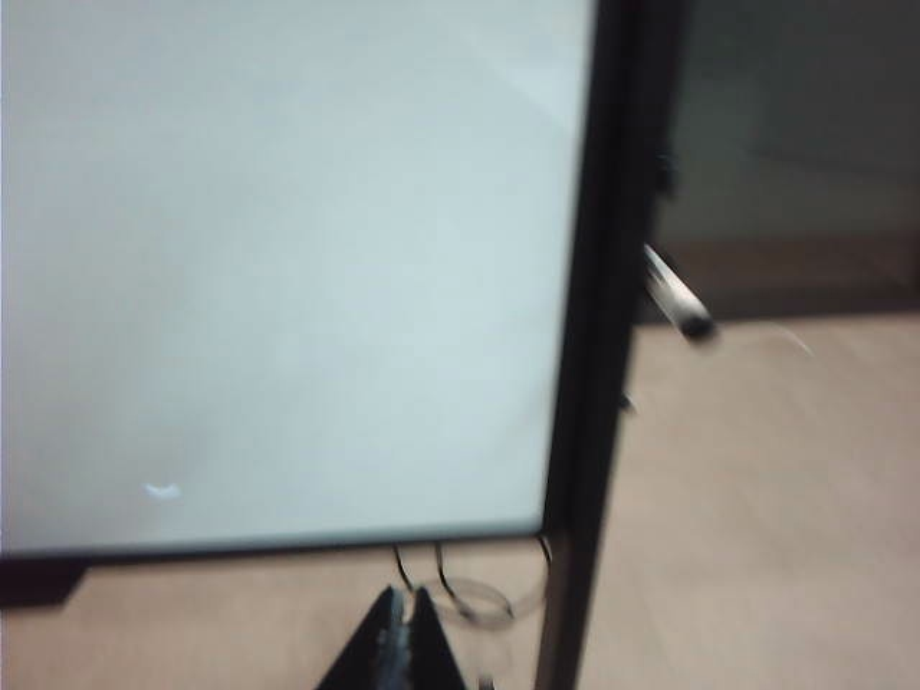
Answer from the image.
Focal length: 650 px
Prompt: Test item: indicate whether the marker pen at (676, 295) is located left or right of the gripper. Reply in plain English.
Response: Relative to my fingers, the marker pen at (676, 295) is on my right.

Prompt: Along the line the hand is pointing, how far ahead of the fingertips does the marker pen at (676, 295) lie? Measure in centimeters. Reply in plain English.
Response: Only counting the approach direction, the marker pen at (676, 295) is forward of the fingertip plane by 21 centimeters.

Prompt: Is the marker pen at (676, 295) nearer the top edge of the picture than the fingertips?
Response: Yes.

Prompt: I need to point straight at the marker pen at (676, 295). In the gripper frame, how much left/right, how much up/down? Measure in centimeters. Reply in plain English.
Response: In the gripper frame, pointing the fingers straight at the marker pen at (676, 295) calls for a shift of 10 centimeters right and 6 centimeters down.

